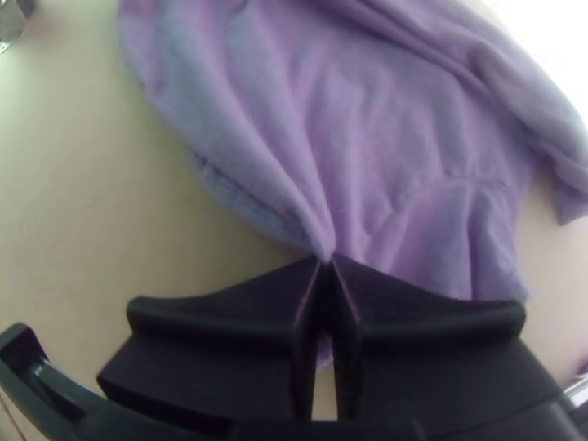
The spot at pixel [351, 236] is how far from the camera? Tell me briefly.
I'd estimate 14.6 cm.
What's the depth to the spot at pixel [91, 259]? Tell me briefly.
14.8 cm.
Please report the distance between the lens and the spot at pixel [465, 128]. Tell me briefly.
It's roughly 16.9 cm from the lens.
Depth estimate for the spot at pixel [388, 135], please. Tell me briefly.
16.5 cm.
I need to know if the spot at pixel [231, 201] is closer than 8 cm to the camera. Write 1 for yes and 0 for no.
0
